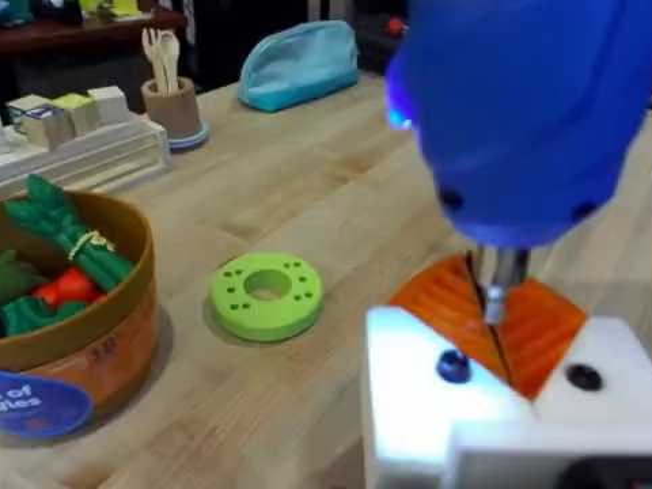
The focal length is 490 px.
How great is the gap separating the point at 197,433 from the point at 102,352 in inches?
3.16

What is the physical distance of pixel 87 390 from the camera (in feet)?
0.929

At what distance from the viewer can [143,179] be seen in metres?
0.539

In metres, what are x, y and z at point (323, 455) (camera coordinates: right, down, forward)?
(-0.001, 0.129, 0.301)

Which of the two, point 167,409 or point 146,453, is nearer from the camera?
point 146,453

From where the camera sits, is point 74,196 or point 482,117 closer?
point 482,117

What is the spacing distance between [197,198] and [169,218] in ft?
0.137

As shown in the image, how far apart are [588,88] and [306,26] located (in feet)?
2.344

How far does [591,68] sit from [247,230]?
42.5 centimetres

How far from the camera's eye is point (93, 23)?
1.373m

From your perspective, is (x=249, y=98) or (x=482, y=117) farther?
(x=249, y=98)

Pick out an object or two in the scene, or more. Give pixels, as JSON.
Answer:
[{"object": "white holder", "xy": [511, 401]}]

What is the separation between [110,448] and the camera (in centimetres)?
29.9

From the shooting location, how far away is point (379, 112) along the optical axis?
0.733 metres

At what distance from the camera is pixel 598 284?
1.455 ft

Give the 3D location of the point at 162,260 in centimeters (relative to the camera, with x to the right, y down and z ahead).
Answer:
(-14.4, 1.4, 44.1)

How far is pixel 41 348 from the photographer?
0.247m

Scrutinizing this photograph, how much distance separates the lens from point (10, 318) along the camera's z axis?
28.3cm
